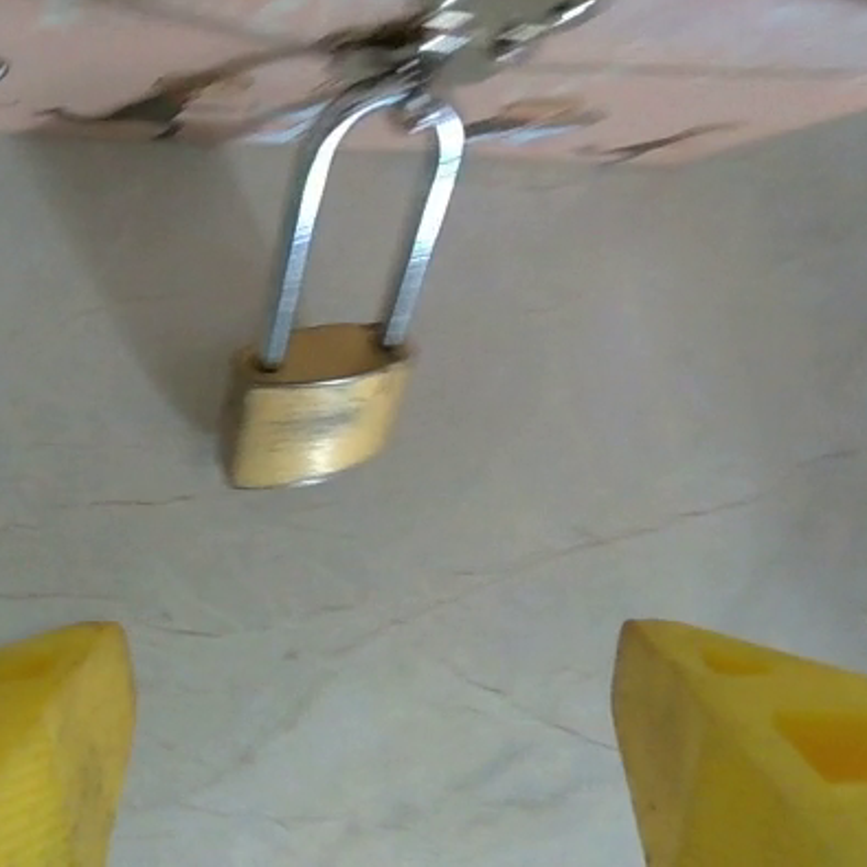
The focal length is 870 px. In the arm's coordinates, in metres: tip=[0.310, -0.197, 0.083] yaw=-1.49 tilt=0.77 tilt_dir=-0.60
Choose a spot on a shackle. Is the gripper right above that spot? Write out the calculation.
Shackle: pixel (380, 93)
Spot straight below the gripper: (177, 588)
Gap right in the image ≈ 0.005 m
Gap up in the image ≈ 0.068 m
Image right, in the arm's axes = (cos(yaw), sin(yaw)) = (cos(-1.49), sin(-1.49)) = (0.081, -0.997)
Image up, in the arm's axes = (-sin(yaw), cos(yaw)) = (0.997, 0.081)
Move = gap right · image right + gap up · image up = 0.005 · (0.081, -0.997) + 0.068 · (0.997, 0.081) = (0.068, 0.001) m
Goal = tip + move = (0.310, -0.197) + (0.068, 0.001) = (0.378, -0.196) m
Length of the move = √(0.068² + 0.001²) = 0.068 m
Lined up (within 0.02 m)? 0.068 ≥ 0.02, so no
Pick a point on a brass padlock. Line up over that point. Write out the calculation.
Brass padlock: pixel (317, 393)
Spot straight below the gripper: (177, 588)
Gap right in the image ≈ 0.014 m
Gap up in the image ≈ 0.032 m
Image right, in the arm's axes = (cos(yaw), sin(yaw)) = (cos(-1.49), sin(-1.49)) = (0.081, -0.997)
Image up, in the arm's axes = (-sin(yaw), cos(yaw)) = (0.997, 0.081)
Move = gap right · image right + gap up · image up = 0.014 · (0.081, -0.997) + 0.032 · (0.997, 0.081) = (0.033, -0.011) m
Goal = tip + move = (0.310, -0.197) + (0.033, -0.011) = (0.343, -0.208) m
Length of the move = √(0.033² + (-0.011)²) = 0.035 m
Already lined up (within 0.02 m)? 0.035 ≥ 0.02, so no
